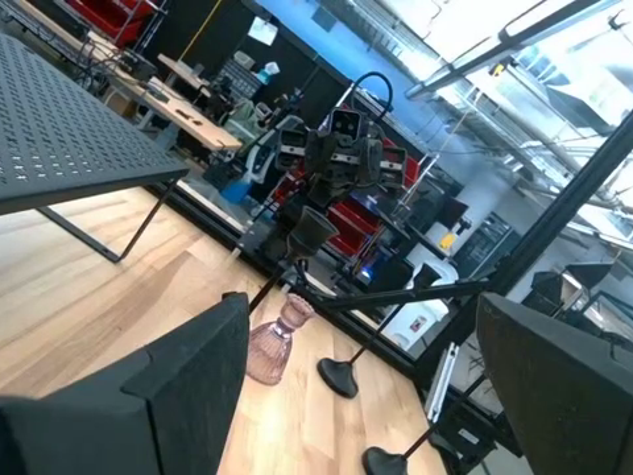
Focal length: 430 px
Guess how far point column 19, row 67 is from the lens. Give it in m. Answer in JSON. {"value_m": 0.38}
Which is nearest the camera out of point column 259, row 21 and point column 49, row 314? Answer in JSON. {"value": "point column 49, row 314"}
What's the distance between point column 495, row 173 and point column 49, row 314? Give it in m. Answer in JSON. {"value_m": 4.65}
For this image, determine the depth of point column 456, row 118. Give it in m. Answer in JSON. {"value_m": 4.42}
